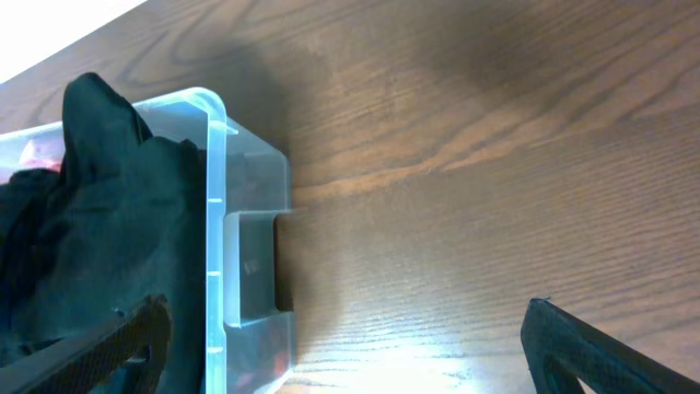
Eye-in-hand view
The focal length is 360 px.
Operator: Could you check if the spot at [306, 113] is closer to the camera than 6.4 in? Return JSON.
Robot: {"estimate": false}
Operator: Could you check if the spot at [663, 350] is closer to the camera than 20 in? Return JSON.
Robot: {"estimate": true}
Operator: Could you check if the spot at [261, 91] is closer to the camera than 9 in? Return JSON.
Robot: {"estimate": false}
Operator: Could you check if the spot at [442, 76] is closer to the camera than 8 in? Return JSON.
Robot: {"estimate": false}
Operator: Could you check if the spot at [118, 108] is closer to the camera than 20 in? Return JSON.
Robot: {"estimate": true}
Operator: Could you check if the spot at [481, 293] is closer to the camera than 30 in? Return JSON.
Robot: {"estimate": true}
